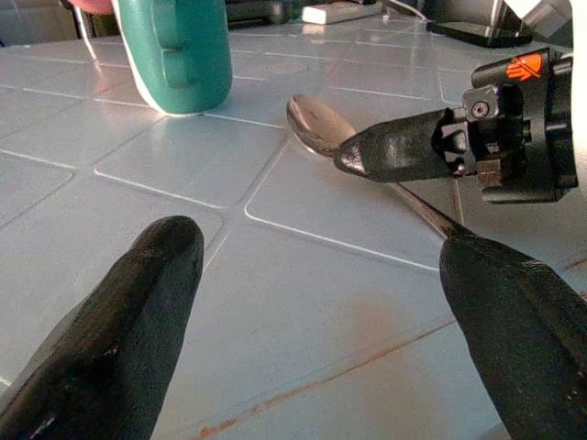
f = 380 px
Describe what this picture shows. A robotic gripper with black fingers reaches over a pale tiled surface where a metal spoon lies near a teal mug.
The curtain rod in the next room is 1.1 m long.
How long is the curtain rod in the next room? The curtain rod is 1.1 m long.
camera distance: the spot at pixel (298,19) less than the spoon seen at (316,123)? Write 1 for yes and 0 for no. 0
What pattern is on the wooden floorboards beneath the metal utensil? They're tiles, not wooden floorboards.
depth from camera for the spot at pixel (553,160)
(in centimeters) It's about 12.3cm away.
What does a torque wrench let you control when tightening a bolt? It lets you control how much turning force is applied to the bolt.
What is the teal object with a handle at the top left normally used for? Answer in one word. Drinking
